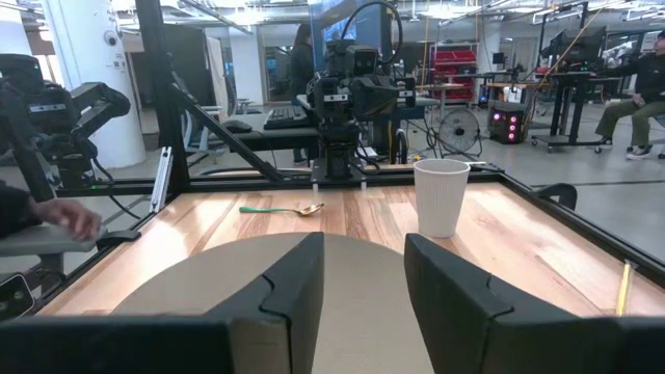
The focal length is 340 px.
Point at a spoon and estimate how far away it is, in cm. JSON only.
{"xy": [303, 212], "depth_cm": 63.3}
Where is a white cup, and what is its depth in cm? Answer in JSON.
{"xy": [440, 175], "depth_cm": 47.5}
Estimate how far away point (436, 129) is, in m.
4.53
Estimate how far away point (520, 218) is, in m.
0.57
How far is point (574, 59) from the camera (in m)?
3.86
